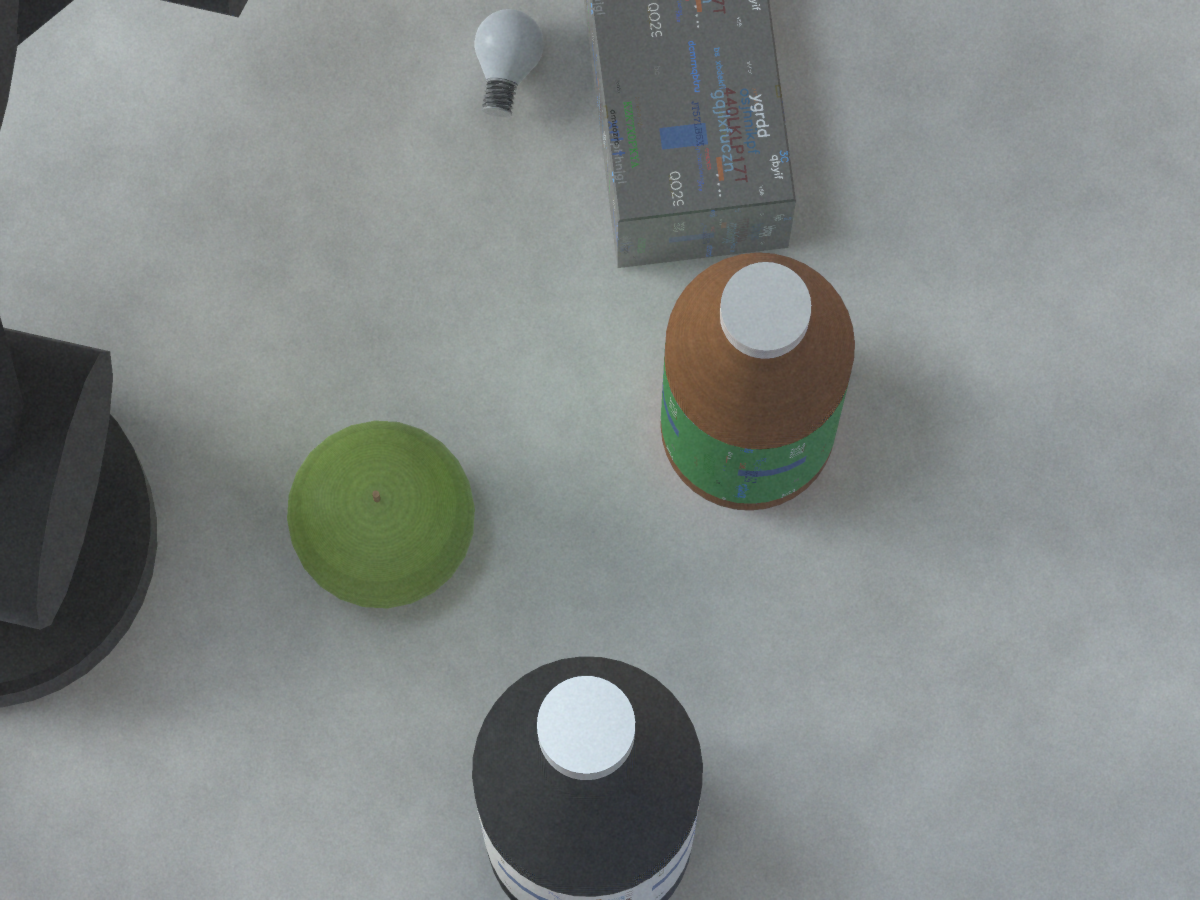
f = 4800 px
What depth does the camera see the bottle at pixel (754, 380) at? 1.62 m
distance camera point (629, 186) 1.73 m
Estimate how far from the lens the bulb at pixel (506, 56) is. 1.79 m
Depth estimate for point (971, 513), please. 1.78 m
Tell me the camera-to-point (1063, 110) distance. 1.81 m
